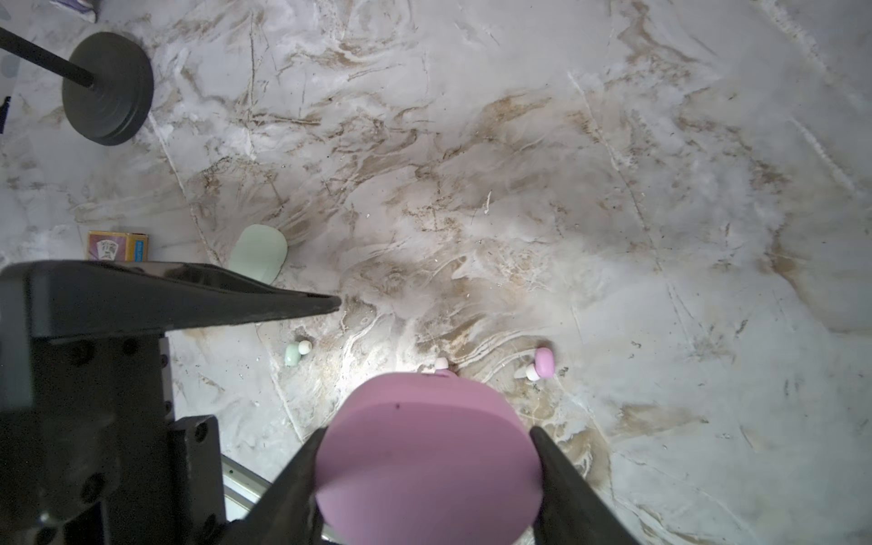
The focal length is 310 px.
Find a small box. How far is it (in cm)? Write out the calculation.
Pixel: (110, 246)
Endpoints: (87, 245), (147, 247)
Size in pixels = √((147 - 87)² + (247 - 245)²) = 60 px
Actual size ≈ 6.3 cm
Distance = focal length · actual size / size in pixels = 310 · 6.3 / 60 = 32.5 cm
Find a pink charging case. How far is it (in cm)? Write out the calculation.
Pixel: (428, 468)
Endpoints: (316, 459), (538, 459)
Size in pixels = 538 - 316 = 222 px
Actual size ≈ 5.7 cm
Distance = focal length · actual size / size in pixels = 310 · 5.7 / 222 = 8.0 cm
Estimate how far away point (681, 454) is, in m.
0.23
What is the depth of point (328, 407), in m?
0.29
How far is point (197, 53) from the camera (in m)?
0.33
